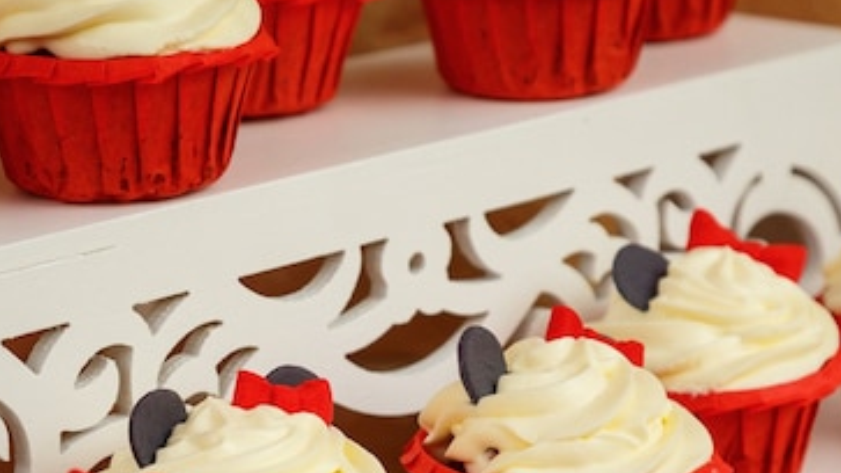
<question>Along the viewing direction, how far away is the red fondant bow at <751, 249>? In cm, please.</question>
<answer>79.5</answer>
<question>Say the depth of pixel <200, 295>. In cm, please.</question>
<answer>73.3</answer>
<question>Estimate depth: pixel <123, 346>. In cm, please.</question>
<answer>72.2</answer>
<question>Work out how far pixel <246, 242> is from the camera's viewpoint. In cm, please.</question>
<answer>74.1</answer>
